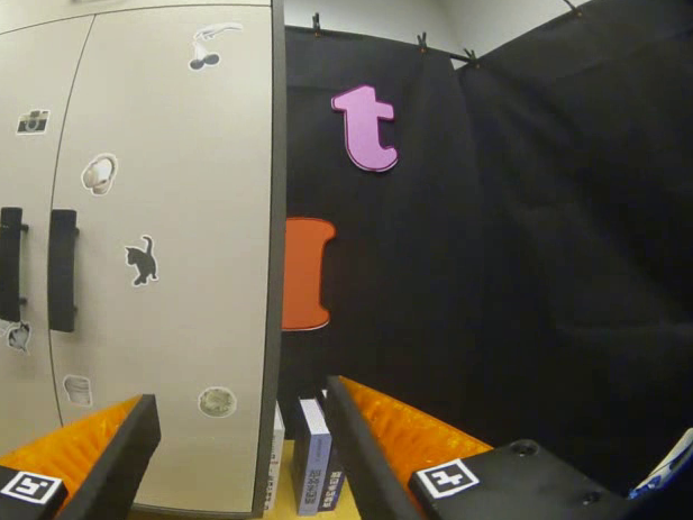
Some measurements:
Calculate the distance from the point at column 404, row 189 to the point at column 67, row 397.
A. 3067 mm
B. 1698 mm
C. 940 mm
D. 520 mm
C
Am I right that the point at column 483, row 420 is closer to the camera than the point at column 212, row 245, or not?
A. No
B. Yes
A
What distance separates the point at column 101, row 67 from the camera?
A. 323 mm
B. 1327 mm
C. 2689 mm
D. 655 mm
A
I'd like to know the distance between the point at column 212, row 245 and the point at column 47, row 406.
A. 328 mm
B. 182 mm
C. 590 mm
A
Work out how far the point at column 67, row 397 is from the camera's viewpoint.
A. 310 mm
B. 145 mm
A
Find the depth of the point at column 404, row 189.
A. 9019 mm
B. 2066 mm
C. 4317 mm
D. 989 mm
D
How far is the point at column 47, row 406 from where the picture was taken?
A. 564 mm
B. 1065 mm
C. 2013 mm
D. 298 mm
D
